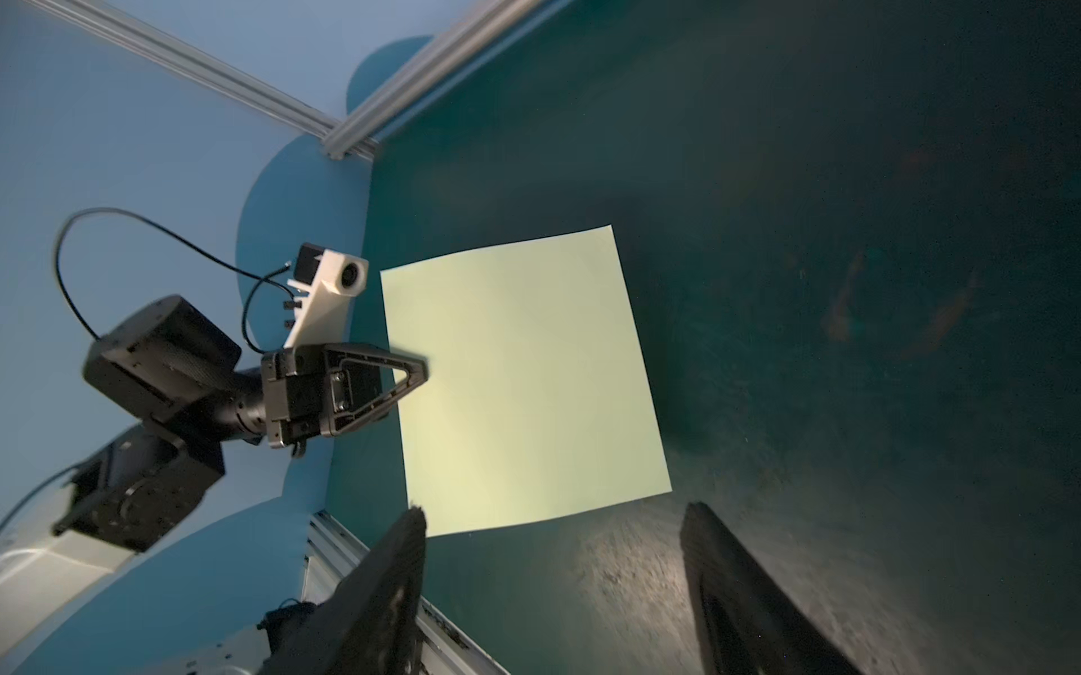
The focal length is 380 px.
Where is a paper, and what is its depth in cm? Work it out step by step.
Position in the image: (531, 437)
Endpoints: (399, 406), (642, 358)
Span in pixels = sqrt((642 - 399)^2 + (406 - 358)^2) = 248 px
Real span: about 18.6 cm
Distance = focal length * real span / span in pixels = 380 * 18.6 / 248 = 28.5 cm
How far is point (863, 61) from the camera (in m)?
0.259
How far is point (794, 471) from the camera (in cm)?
25.1
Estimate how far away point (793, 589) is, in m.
0.242
